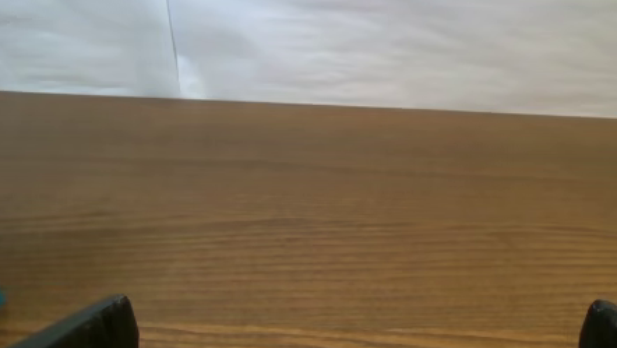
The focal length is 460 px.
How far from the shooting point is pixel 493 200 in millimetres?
442

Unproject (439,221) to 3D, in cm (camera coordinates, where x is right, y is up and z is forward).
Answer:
(12.1, -4.4, 41.4)

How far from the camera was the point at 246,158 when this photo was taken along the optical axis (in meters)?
0.514

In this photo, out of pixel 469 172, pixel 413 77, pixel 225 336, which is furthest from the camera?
pixel 413 77

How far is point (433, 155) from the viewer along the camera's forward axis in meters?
0.521

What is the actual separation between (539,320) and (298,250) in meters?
0.193

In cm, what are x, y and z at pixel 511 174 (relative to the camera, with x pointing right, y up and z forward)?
(22.6, 0.0, 48.7)

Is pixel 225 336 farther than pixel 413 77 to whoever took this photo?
No

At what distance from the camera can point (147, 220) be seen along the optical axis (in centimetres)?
42.1

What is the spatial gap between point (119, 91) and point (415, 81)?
40.7cm

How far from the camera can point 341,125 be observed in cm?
58.9

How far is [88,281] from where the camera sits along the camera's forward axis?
1.172ft

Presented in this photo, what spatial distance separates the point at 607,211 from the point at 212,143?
1.413 feet

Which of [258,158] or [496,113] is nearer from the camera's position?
[258,158]

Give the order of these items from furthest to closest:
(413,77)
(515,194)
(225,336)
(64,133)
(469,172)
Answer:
(413,77), (64,133), (469,172), (515,194), (225,336)

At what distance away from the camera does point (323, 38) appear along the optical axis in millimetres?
594

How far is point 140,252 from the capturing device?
1.261 ft

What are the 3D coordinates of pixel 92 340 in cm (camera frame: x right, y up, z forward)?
(-3.9, -3.0, 8.7)

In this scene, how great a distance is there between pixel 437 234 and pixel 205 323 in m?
0.208

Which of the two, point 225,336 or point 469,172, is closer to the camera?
point 225,336

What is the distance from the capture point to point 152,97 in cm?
66.0

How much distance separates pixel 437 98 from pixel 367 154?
170mm

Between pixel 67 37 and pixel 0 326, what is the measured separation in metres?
0.423
